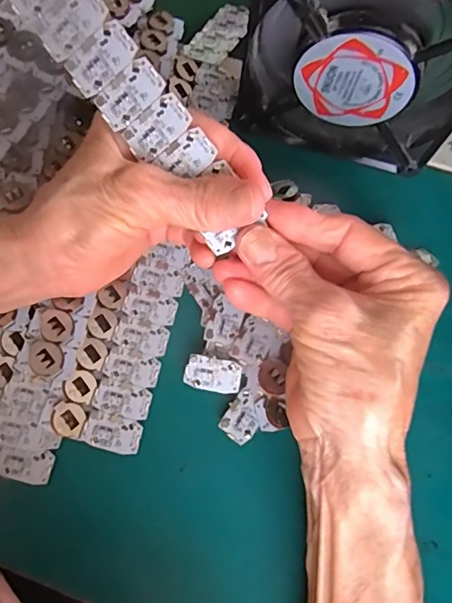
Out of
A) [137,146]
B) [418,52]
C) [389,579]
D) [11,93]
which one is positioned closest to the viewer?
[389,579]

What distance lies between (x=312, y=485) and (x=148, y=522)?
0.096 m

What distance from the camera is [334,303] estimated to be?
20.1 cm

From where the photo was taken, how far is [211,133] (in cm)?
21.9

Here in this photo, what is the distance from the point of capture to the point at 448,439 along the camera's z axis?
27.2 centimetres

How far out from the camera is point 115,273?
0.794 feet

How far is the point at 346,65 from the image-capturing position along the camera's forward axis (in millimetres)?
256

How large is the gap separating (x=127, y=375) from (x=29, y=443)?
61 millimetres

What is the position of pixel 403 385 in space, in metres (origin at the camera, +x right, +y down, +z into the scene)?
(0.069, 0.033, 0.197)

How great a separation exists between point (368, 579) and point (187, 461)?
0.101 m

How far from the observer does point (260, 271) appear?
0.738 ft

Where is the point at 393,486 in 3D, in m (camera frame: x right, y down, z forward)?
(0.064, 0.071, 0.192)

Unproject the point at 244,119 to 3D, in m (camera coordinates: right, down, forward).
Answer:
(0.011, -0.117, 0.315)

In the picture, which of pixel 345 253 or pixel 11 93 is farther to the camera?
pixel 11 93

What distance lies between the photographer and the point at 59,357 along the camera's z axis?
0.249 meters

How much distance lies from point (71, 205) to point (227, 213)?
0.066m

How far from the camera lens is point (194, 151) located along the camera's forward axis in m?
0.219

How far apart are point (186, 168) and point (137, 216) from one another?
3.5 centimetres

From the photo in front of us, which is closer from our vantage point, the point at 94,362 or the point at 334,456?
the point at 334,456

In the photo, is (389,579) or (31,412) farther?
(31,412)

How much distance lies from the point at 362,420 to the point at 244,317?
0.098m

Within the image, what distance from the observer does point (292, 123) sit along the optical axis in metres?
0.320

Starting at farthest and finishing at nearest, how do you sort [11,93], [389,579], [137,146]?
[11,93] → [137,146] → [389,579]
